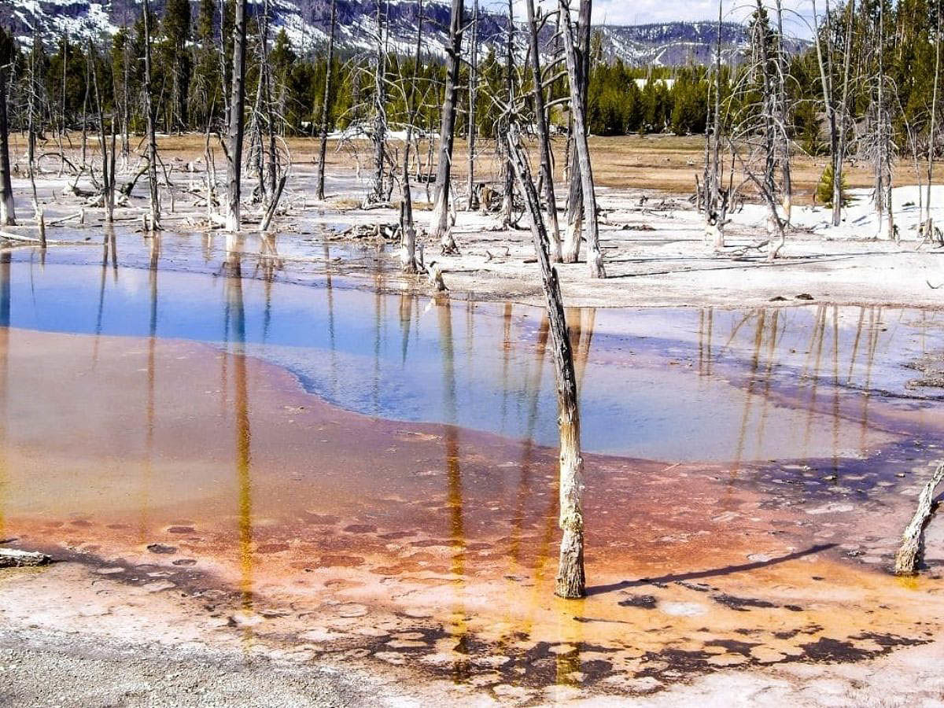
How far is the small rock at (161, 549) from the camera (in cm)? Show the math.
Edge pixels: (146, 547), (176, 551)
Real span ≈ 19.6 cm
Span in the image = sqrt((176 - 146)^2 + (551 - 547)^2) = 30 px
Focal length ≈ 1130 px
Depth = focal length * real span / span in the image = 1130 * 19.6 / 30 = 738.3 cm
